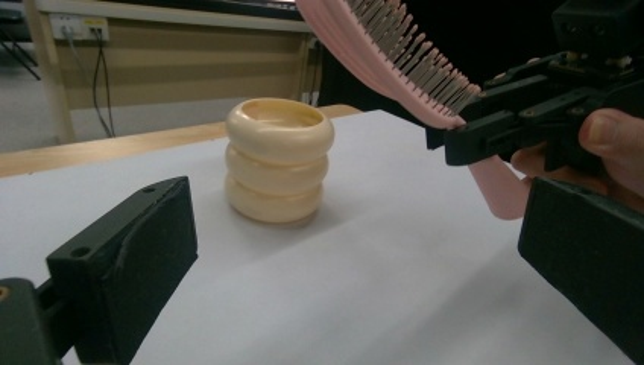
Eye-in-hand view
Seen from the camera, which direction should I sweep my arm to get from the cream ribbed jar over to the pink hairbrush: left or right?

right

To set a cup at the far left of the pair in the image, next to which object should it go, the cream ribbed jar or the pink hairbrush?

the cream ribbed jar

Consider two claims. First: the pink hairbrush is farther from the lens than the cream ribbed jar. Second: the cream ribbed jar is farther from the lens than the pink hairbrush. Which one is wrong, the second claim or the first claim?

the first claim

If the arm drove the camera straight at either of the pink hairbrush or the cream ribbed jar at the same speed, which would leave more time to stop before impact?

the cream ribbed jar

